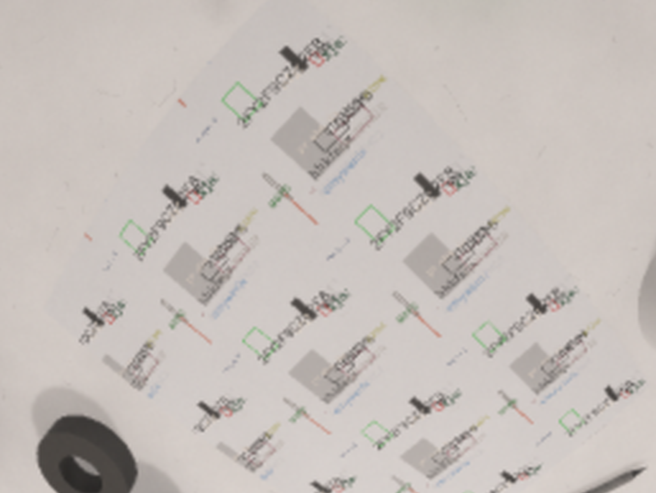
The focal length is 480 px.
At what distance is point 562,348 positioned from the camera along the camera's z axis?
9.15 inches

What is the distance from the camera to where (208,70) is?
0.680ft

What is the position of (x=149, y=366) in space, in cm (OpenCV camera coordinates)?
(-10.0, 6.2, 24.8)

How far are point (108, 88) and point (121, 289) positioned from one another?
0.333ft

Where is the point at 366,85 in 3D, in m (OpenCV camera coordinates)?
(0.015, -0.072, 0.206)

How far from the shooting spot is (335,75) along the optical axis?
205 mm

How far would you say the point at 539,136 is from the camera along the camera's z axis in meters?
0.206

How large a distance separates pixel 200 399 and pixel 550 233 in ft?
0.671

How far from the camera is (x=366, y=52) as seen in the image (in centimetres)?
20.2

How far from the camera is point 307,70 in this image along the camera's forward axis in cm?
20.5

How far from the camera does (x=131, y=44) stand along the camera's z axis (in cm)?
20.5

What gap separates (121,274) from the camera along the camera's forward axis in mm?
235

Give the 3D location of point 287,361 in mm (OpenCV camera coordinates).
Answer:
(-22, 59, 242)

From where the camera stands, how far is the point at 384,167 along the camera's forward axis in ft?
0.704
